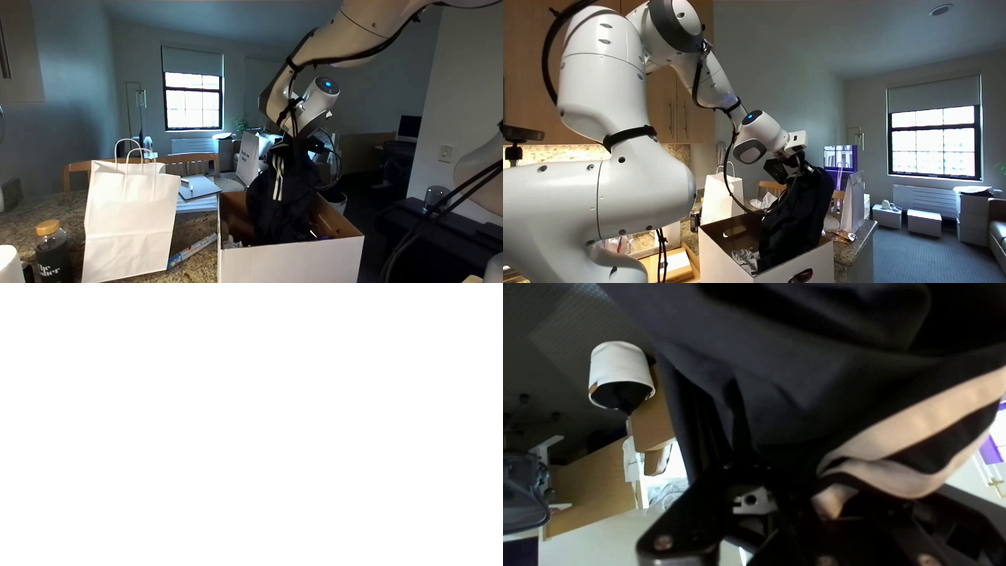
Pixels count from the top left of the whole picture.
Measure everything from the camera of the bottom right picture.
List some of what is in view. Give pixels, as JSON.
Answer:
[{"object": "jacket", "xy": [758, 381]}]

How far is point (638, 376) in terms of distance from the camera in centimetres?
187.4

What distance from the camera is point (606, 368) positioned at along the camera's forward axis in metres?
1.821

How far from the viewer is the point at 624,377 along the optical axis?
1.818m
